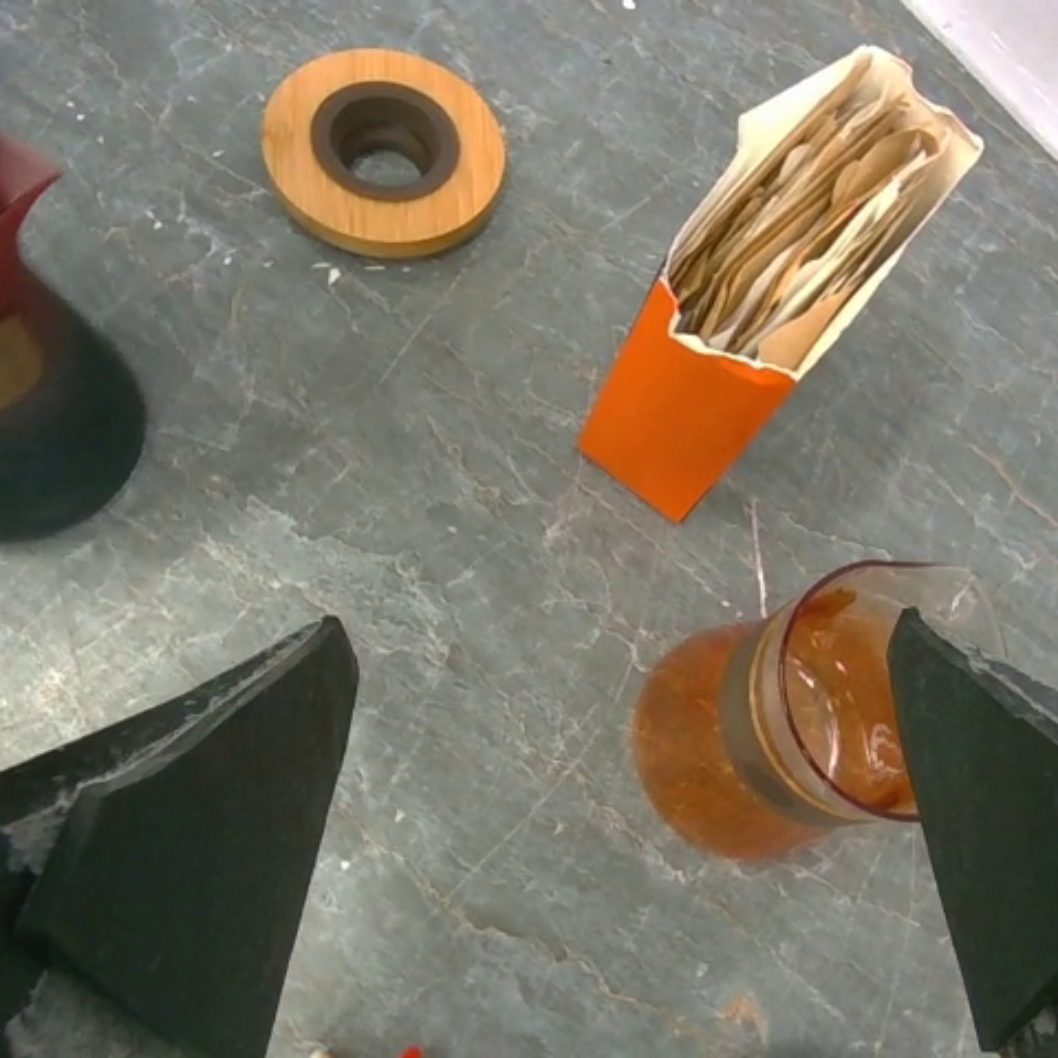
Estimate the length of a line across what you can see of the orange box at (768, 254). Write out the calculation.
Physical span ≈ 18.4 cm
Opposite edges: (604, 470), (910, 71)
Apparent span = √((910 - 604)² + (470 - 71)²) = 503 px
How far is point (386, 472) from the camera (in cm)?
37.8
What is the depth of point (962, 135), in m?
0.331
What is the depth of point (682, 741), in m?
0.368
